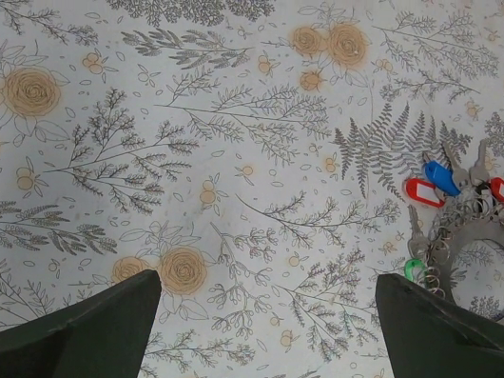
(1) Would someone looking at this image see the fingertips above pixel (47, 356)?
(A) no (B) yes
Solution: (B) yes
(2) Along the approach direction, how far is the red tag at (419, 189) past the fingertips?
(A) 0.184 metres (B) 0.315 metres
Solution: (A) 0.184 metres
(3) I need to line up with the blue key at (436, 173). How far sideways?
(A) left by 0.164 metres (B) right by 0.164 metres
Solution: (B) right by 0.164 metres
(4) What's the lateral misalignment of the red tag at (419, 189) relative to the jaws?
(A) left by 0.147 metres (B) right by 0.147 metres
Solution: (B) right by 0.147 metres
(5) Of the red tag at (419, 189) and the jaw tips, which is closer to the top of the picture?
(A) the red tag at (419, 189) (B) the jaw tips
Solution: (A) the red tag at (419, 189)
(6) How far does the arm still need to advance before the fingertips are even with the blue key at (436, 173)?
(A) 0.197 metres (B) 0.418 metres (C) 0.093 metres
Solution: (A) 0.197 metres
